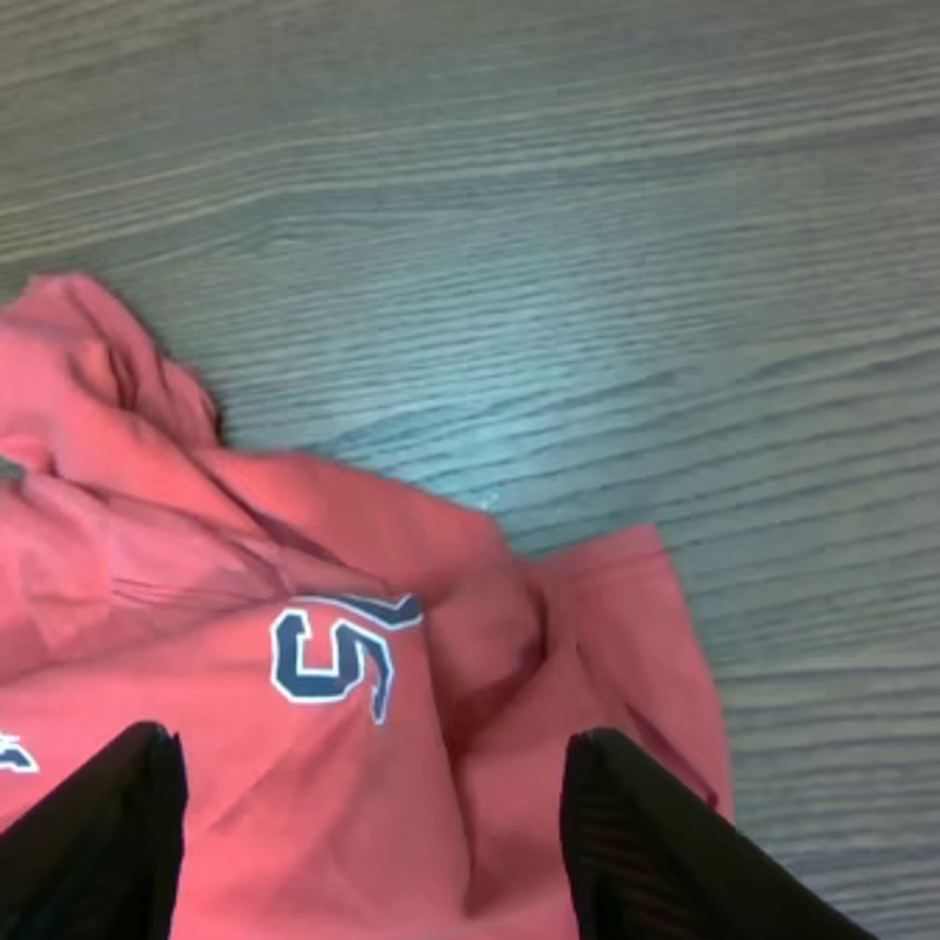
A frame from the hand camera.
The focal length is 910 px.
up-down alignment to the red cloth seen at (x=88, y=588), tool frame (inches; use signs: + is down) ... +5.0
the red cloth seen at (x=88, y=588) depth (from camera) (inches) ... 13.9
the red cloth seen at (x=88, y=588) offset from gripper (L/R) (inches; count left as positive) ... +4.4
